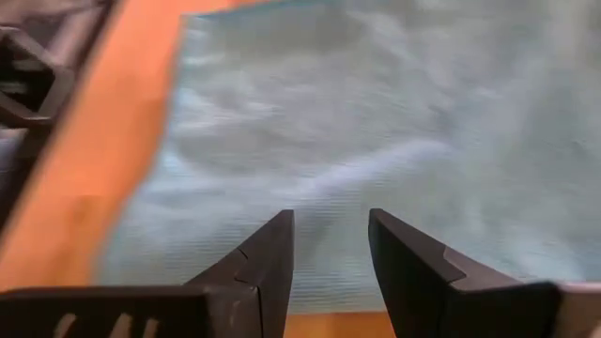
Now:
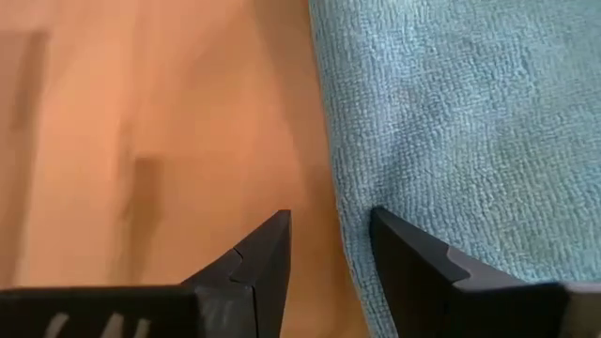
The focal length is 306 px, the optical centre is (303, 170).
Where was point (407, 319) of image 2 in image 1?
on the gripper
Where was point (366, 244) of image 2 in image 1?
moved
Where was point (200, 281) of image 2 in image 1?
on the gripper
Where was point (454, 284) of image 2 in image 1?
on the gripper
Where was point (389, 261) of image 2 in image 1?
on the gripper
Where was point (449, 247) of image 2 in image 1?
on the gripper
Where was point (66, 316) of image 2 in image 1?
on the gripper
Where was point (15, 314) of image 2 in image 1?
on the gripper
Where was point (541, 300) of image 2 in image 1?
on the gripper
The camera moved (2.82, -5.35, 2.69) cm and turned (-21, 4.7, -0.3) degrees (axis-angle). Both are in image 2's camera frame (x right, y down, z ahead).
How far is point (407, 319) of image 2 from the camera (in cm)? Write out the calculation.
Same point in image 1: it moves with the camera, so can't triangulate
Depth by eye ≈ 7.8 cm
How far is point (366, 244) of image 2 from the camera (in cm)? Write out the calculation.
Same point in image 1: it moved, so can't triangulate
Depth by eye ≈ 10.5 cm
